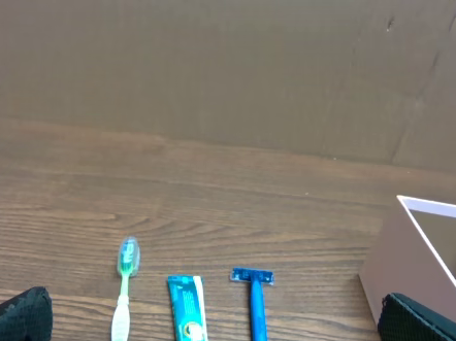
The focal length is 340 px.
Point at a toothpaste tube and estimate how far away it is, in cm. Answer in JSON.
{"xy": [187, 288], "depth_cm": 30.1}
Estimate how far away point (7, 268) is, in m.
0.30
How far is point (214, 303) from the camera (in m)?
0.30
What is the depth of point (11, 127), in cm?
55.3
